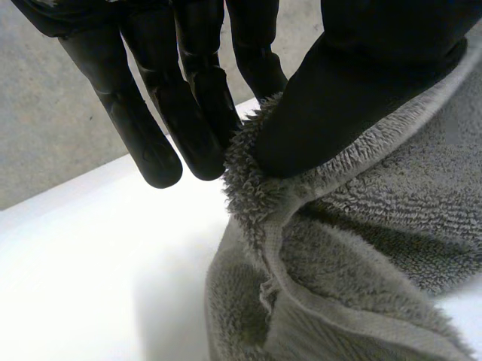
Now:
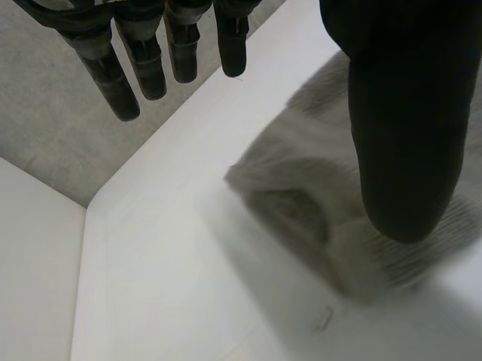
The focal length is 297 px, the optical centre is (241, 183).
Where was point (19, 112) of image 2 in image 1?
out of view
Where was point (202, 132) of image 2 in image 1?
[92, 202]
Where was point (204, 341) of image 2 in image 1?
out of view
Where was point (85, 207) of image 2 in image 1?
out of view
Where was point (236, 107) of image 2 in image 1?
[133, 188]
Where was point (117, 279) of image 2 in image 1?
out of view
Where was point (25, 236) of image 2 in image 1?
out of view
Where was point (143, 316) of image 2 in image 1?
out of view
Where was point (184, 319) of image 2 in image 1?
out of view
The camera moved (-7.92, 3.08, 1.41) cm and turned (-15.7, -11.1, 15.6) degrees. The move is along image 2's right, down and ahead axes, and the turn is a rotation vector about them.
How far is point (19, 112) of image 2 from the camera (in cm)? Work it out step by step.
Match in image 1: out of view, so can't triangulate
Depth ≈ 54.2 cm
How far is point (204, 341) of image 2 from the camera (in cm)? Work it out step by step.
Match in image 1: out of view, so can't triangulate
Depth ≈ 21.7 cm
